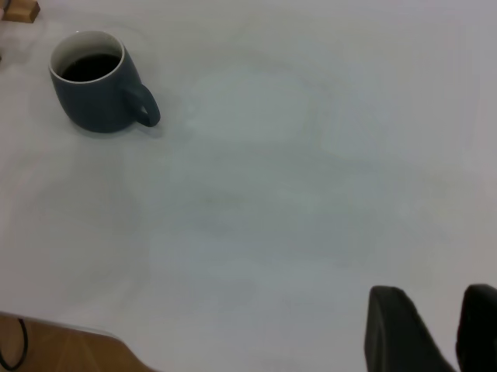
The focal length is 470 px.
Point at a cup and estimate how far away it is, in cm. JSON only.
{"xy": [104, 104], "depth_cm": 53.8}
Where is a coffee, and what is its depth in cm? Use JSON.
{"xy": [88, 69], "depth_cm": 57.2}
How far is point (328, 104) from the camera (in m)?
0.61
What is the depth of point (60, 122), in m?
0.58
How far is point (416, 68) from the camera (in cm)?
64.1
